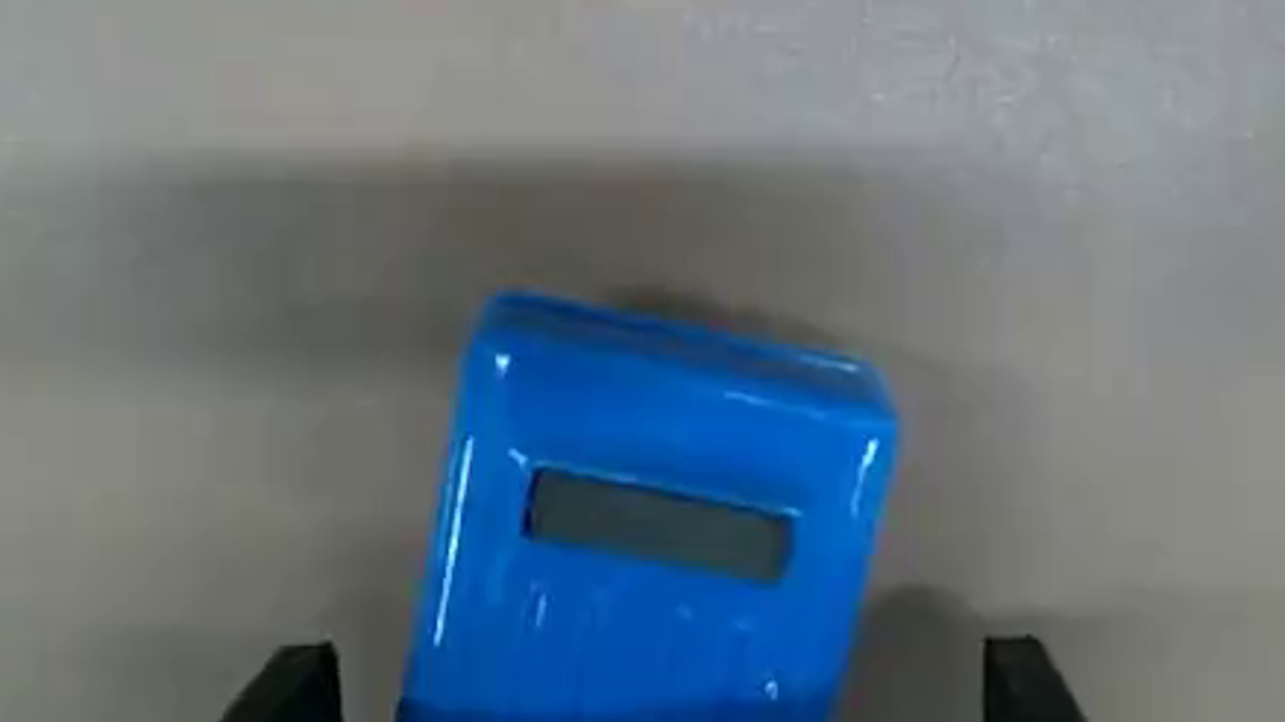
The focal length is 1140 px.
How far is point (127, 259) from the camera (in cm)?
15.9
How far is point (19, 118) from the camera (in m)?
0.158
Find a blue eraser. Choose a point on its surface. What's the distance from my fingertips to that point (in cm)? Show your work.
Where the fingertips would meet: pixel (672, 652), depth ≈ 15.6 cm
Blue eraser: pixel (661, 497), depth ≈ 13.0 cm
Ahead = object depth − fingertip depth = 13.0 − 15.6 = -2.6 cm
Right of the fingertips ≈ 0.0 cm
Down from the fingertips ≈ -2.7 cm
Distance = √(ahead² + right² + down²) = √((-2.6)² + 0.0² + (-2.7)²) = 3.7 cm
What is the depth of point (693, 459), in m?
0.130
